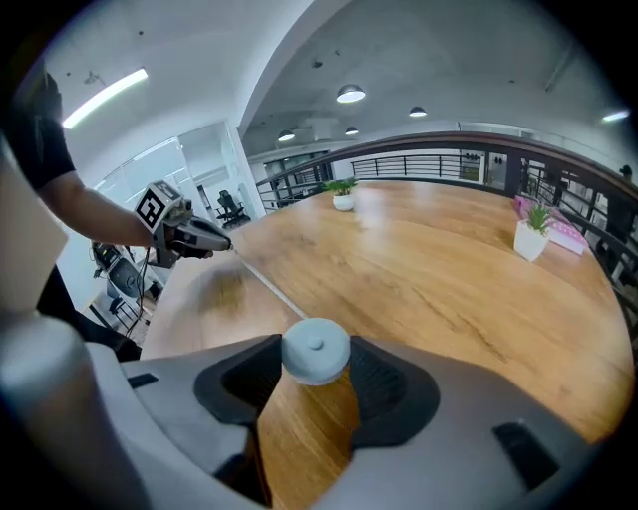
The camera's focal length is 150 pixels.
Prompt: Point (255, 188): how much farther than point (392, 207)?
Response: How much farther point (255, 188) is than point (392, 207) from the camera: 2.291 meters.

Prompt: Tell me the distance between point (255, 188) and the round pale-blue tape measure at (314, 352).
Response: The real-world distance between point (255, 188) and the round pale-blue tape measure at (314, 352) is approximately 3.193 meters.

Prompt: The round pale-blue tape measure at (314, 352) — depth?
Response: The round pale-blue tape measure at (314, 352) appears at a camera distance of 0.094 meters.

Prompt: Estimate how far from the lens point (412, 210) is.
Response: From the viewpoint of this photo, point (412, 210) is 0.319 meters away.

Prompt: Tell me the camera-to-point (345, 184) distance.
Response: Point (345, 184) has a depth from the camera of 0.360 meters.

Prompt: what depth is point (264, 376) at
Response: Measured from the camera, point (264, 376) is 0.074 meters away.

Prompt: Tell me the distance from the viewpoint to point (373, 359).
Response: Point (373, 359) is at a depth of 0.067 meters.

